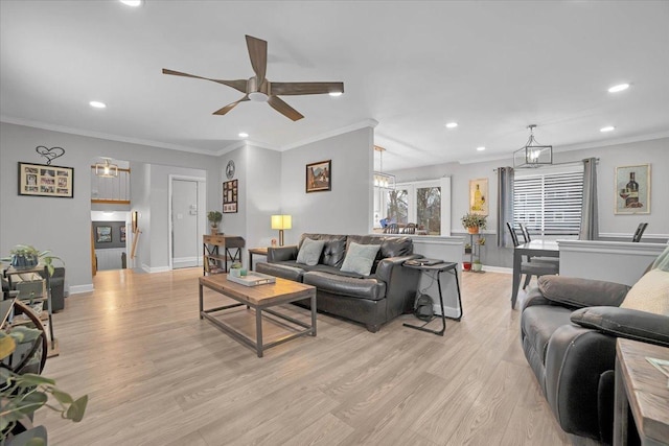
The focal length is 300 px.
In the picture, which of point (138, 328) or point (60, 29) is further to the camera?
point (138, 328)

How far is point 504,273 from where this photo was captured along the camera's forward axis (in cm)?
626

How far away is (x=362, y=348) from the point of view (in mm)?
2615

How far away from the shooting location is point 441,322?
3.35 metres

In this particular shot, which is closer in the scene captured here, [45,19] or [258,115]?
[45,19]

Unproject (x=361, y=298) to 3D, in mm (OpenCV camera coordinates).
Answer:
(270, 764, 3031)

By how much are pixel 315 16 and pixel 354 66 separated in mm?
745

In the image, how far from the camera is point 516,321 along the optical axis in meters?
3.33

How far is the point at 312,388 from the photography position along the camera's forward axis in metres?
2.02

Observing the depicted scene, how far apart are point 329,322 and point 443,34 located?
287 cm

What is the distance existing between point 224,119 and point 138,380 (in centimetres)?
330

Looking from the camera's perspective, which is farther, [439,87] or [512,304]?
[512,304]

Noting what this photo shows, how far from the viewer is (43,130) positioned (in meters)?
4.39

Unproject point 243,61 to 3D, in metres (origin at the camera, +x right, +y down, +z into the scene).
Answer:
(-0.81, -1.43, 2.64)

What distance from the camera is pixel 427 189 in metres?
7.56

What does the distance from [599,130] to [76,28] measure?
254 inches

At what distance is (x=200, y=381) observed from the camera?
2088 mm

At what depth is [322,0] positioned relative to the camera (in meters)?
1.93

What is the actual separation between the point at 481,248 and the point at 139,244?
7988mm

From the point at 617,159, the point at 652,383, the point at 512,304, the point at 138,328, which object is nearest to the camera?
the point at 652,383

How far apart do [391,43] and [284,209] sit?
3838 mm

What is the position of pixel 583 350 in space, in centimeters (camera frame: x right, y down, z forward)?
(116, 60, 139)

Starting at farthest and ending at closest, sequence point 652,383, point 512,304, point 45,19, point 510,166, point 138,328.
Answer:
1. point 510,166
2. point 512,304
3. point 138,328
4. point 45,19
5. point 652,383
